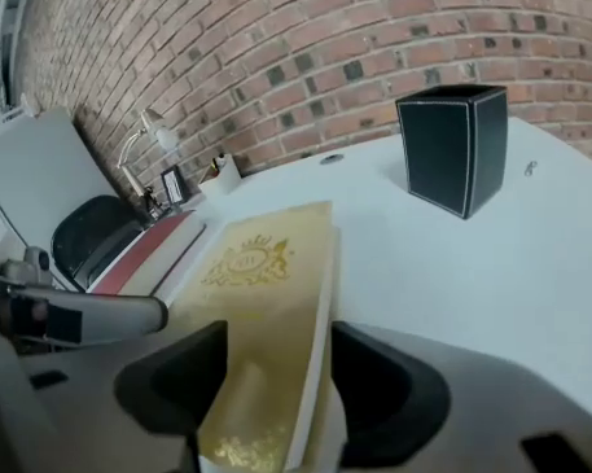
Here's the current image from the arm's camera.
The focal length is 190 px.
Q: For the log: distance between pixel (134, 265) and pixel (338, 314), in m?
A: Just about 0.334 metres.
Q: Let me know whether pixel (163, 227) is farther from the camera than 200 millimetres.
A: Yes.
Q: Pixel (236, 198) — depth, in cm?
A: Pixel (236, 198) sits about 47.5 centimetres away.
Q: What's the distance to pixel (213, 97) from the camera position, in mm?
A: 449 millimetres, roughly.
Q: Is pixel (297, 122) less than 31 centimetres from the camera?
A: No.
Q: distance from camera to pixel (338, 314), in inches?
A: Around 6.2 inches.
